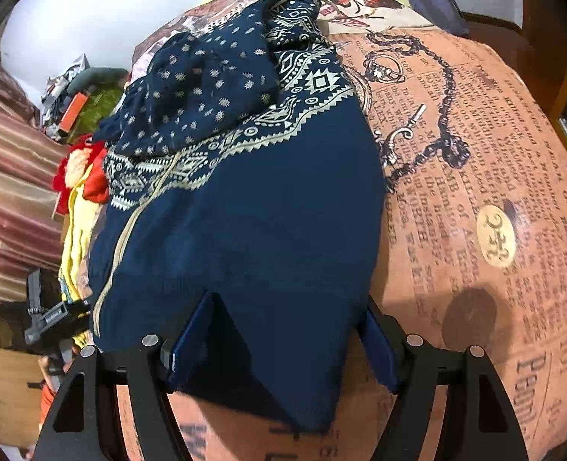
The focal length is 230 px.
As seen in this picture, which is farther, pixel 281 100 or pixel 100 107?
pixel 100 107

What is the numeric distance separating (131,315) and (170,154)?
0.630 feet

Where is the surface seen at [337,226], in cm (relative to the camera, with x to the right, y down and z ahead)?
(3.1, -0.2, 13.0)

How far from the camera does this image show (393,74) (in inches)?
7.04

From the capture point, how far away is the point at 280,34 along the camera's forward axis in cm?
20.3

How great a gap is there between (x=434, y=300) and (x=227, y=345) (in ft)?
0.395

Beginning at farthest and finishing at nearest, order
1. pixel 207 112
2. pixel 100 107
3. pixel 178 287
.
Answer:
pixel 100 107 > pixel 207 112 > pixel 178 287

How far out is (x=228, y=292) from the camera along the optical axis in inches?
4.81

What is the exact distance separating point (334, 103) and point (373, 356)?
185 mm

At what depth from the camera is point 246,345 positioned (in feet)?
0.354

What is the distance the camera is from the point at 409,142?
6.10 inches

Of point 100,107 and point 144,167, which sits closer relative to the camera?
point 144,167

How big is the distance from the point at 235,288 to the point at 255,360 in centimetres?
4.0

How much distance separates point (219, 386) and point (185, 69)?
29.7 centimetres

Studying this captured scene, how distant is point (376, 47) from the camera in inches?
7.65

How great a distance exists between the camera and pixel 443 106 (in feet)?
0.465

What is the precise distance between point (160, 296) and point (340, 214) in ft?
0.409

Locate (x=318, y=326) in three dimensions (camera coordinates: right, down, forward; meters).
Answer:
(0.017, 0.045, 0.103)

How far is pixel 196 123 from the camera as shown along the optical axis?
225mm

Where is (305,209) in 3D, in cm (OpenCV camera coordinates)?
(1.3, -1.3, 14.0)

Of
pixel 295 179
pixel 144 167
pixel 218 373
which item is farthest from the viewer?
pixel 144 167

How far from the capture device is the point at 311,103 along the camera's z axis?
0.602 feet

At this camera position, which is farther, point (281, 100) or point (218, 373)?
point (281, 100)
